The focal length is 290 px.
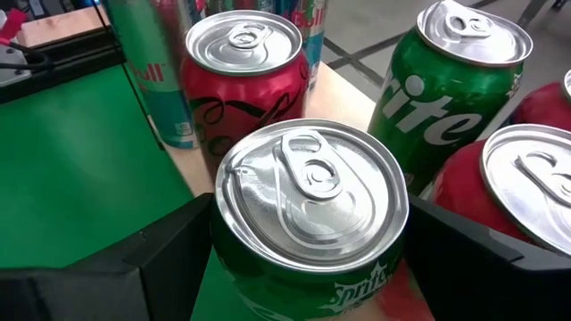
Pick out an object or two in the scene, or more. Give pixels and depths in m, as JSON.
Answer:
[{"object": "smooth light-wood shelf", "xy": [351, 89], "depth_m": 0.307}]

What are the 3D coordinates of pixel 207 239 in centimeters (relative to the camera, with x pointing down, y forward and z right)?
(2.6, 9.3, -2.4)

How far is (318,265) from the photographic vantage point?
75 millimetres

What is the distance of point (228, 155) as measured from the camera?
0.306 ft

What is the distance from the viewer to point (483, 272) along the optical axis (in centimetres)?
6.6

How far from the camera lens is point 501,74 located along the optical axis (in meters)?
0.138

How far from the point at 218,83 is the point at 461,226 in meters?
0.106

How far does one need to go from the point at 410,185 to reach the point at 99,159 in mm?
292

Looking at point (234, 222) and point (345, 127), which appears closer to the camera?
point (234, 222)

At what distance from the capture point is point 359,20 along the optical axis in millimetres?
2084

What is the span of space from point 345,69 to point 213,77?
5.578ft

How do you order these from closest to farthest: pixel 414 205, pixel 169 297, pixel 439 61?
pixel 169 297, pixel 414 205, pixel 439 61

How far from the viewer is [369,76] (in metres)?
1.681

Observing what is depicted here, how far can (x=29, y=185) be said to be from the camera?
0.272m

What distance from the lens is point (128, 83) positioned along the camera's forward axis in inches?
14.31

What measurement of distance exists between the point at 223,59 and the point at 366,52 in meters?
1.893

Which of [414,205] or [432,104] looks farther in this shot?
[432,104]

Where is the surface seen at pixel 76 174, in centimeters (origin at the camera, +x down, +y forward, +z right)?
(1.6, 28.1, -20.3)
